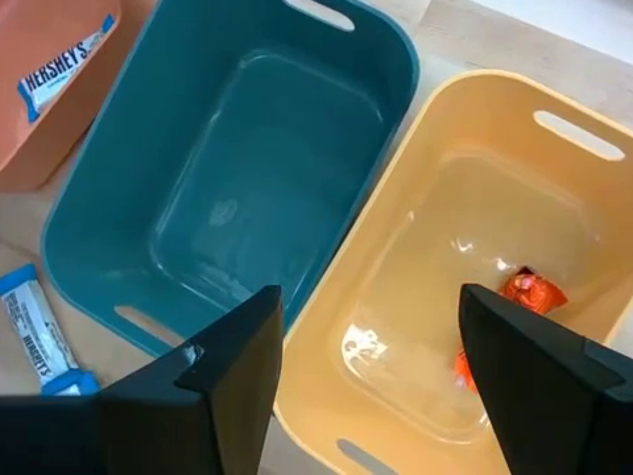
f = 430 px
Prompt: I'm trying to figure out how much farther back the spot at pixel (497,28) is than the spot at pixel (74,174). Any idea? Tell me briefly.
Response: By about 4 centimetres.

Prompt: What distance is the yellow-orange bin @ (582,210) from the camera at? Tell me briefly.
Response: About 25 centimetres from the camera.

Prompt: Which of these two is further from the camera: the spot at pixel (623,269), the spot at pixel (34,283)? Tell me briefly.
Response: The spot at pixel (34,283) is the farther one.

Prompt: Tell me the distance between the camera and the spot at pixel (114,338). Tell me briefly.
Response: Roughly 31 centimetres.

